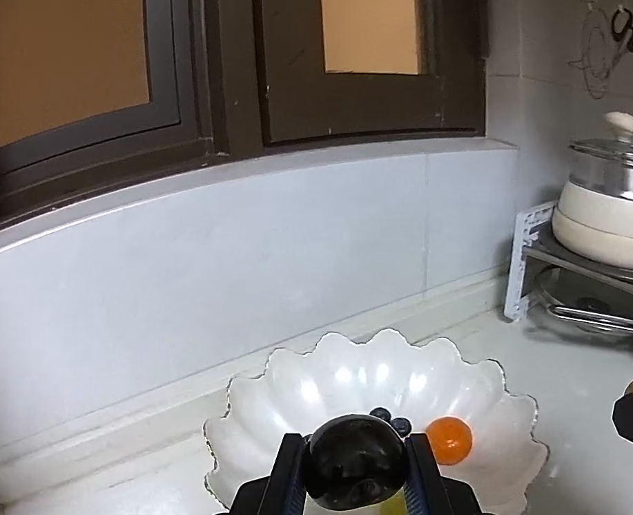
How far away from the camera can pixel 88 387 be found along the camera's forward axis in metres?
0.361

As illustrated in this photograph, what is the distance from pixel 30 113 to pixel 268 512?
507 millimetres

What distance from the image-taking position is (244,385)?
0.386 metres

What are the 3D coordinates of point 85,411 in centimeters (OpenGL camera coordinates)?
(-23.8, -14.2, -36.3)

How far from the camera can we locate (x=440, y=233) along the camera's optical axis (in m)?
0.534

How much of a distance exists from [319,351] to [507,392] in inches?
7.73

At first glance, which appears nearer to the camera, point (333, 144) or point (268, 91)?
point (268, 91)

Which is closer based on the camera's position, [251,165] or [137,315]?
[137,315]

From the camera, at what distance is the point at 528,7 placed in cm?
49.0

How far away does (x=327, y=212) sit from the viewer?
445mm

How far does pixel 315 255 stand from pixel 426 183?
164 millimetres

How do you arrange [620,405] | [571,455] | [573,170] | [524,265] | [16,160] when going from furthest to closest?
1. [524,265]
2. [573,170]
3. [16,160]
4. [571,455]
5. [620,405]

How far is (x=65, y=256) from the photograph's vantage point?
0.325 meters

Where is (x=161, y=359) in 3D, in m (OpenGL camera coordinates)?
(-0.156, -0.096, -0.395)

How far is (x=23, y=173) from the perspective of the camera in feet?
1.309

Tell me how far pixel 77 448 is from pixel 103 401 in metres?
0.058

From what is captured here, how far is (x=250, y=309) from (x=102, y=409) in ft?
0.614

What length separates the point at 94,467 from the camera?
363 mm

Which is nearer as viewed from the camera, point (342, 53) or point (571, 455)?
point (571, 455)

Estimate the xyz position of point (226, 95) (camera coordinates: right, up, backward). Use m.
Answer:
(-0.096, 0.174, -0.424)

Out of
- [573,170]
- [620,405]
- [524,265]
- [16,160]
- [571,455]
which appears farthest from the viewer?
[524,265]

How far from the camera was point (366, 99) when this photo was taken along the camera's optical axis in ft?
1.649

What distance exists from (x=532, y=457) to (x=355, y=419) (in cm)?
25.2
